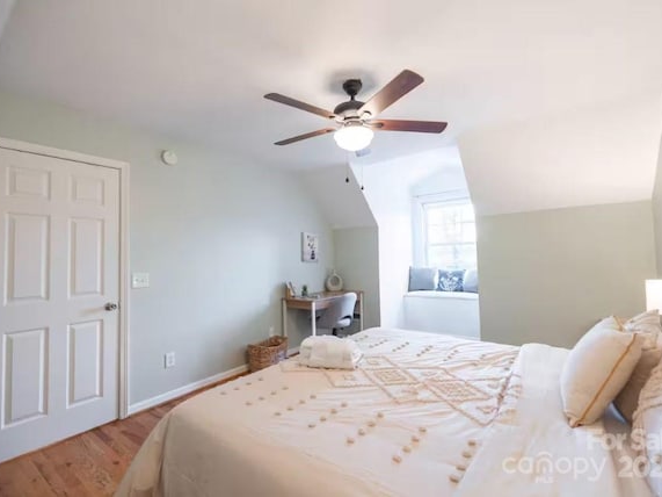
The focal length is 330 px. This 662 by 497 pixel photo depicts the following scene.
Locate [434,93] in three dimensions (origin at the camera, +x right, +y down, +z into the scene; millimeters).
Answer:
(707, -1060, 2228)

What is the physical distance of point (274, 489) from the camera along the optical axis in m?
0.94

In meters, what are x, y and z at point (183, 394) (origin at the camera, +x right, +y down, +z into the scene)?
(-1.34, 1.32, 2.98)

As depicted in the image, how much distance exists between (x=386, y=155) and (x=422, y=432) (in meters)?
2.94

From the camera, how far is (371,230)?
4.48m

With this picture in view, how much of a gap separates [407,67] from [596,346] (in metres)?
1.69

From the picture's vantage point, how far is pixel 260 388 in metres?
1.54

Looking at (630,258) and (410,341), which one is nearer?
(410,341)

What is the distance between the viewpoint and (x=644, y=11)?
4.89 feet

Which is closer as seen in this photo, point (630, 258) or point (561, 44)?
point (561, 44)

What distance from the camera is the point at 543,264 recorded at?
11.2 ft

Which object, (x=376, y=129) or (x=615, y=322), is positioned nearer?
(x=615, y=322)

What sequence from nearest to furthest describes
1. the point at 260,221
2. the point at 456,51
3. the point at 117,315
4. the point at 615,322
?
the point at 615,322 < the point at 456,51 < the point at 117,315 < the point at 260,221

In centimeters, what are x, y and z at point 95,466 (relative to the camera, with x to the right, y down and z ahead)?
(-142, 132, 199)

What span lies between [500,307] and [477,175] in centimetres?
148

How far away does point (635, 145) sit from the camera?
263 centimetres

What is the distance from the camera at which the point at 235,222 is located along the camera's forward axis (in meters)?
3.51

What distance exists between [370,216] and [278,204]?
1.22 meters

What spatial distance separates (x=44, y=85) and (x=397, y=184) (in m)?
3.81

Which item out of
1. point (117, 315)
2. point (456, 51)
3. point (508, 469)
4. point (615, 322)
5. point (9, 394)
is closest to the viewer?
point (508, 469)

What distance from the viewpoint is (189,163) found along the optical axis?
10.2 feet

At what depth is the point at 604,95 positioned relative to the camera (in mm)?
2262

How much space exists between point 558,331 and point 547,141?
191 cm
